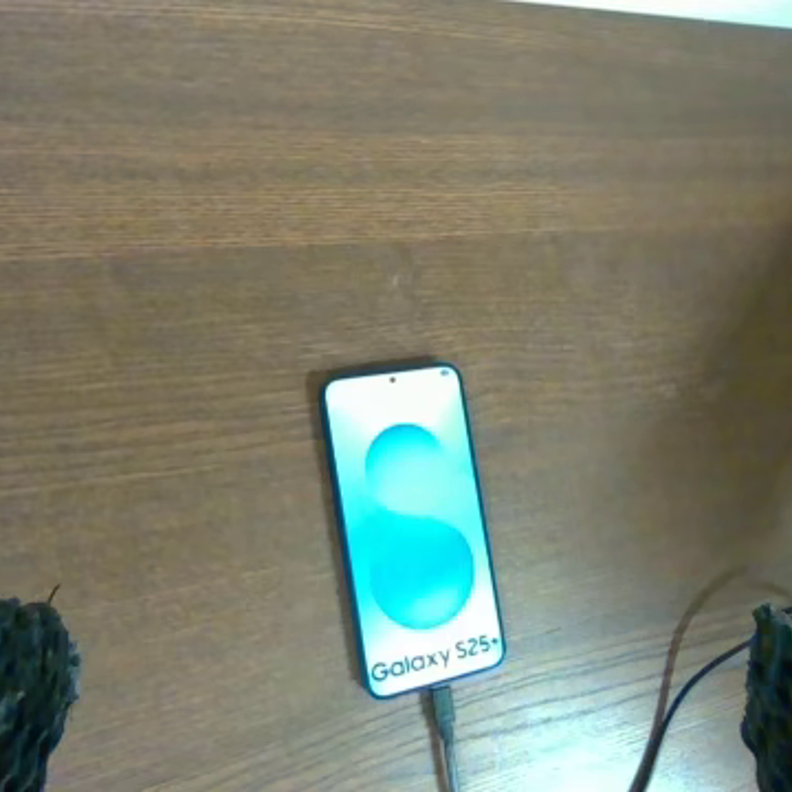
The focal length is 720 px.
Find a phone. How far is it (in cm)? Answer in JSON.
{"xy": [410, 509], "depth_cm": 36.0}
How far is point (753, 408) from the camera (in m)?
0.46
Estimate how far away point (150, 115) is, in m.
0.35
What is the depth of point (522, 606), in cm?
38.6
